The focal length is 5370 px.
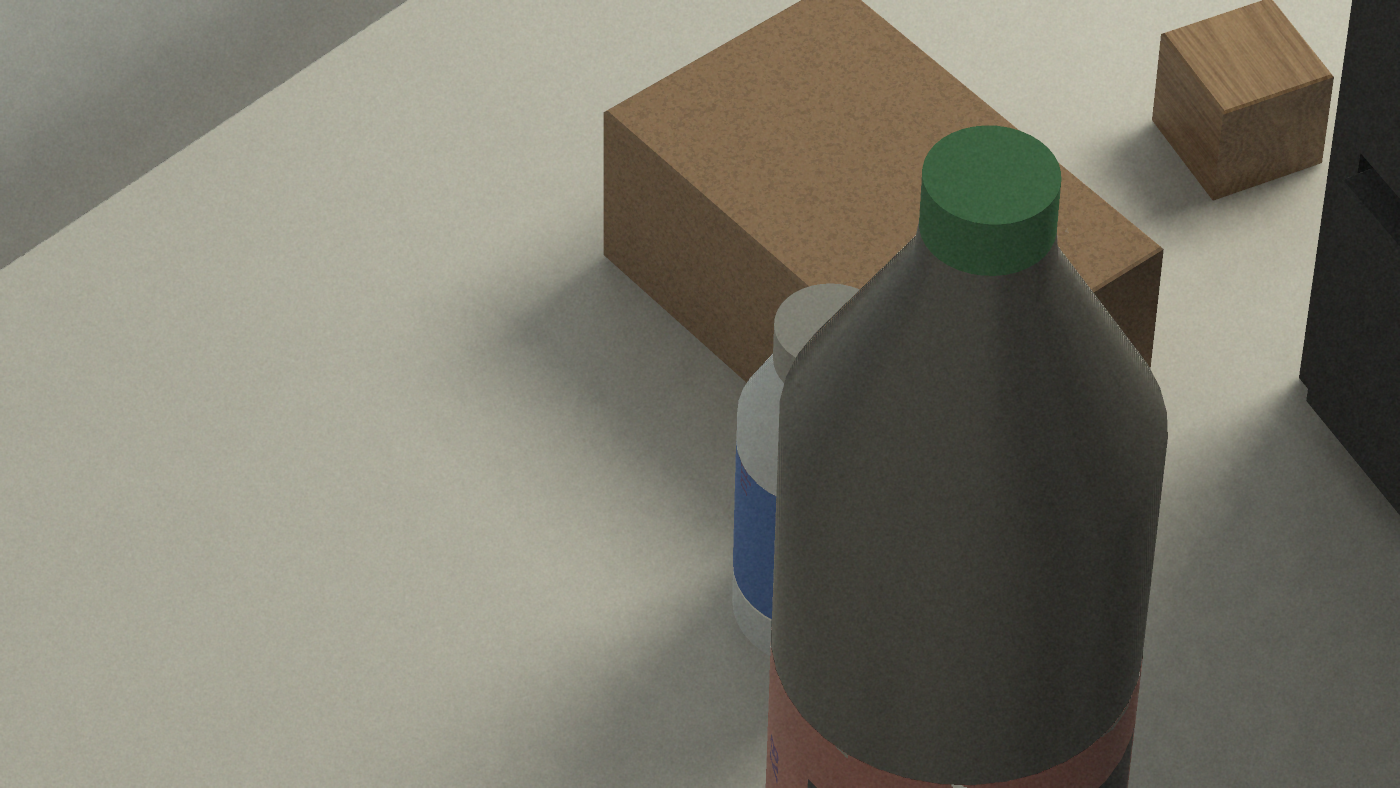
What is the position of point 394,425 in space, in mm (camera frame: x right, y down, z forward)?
(-87, 9, 1522)

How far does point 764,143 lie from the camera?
1515mm

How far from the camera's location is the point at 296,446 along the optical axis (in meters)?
1.516

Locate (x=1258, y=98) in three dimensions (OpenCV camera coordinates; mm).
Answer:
(163, -86, 1562)

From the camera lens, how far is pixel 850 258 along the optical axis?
1485mm

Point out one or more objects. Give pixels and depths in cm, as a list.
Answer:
- cube (1242, 98): 156.2 cm

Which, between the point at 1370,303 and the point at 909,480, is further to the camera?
the point at 1370,303

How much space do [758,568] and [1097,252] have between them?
0.443 ft

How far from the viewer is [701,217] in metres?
1.507

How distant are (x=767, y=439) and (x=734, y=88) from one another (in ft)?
0.512

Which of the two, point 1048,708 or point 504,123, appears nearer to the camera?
point 1048,708

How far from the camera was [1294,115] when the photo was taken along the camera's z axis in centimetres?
157.4

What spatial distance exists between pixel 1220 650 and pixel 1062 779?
228mm

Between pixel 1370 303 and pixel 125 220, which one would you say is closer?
pixel 1370 303

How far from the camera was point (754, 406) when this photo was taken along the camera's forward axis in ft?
4.638

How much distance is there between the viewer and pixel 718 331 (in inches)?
60.31

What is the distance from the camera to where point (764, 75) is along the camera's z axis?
1533 mm

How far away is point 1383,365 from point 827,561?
304 mm
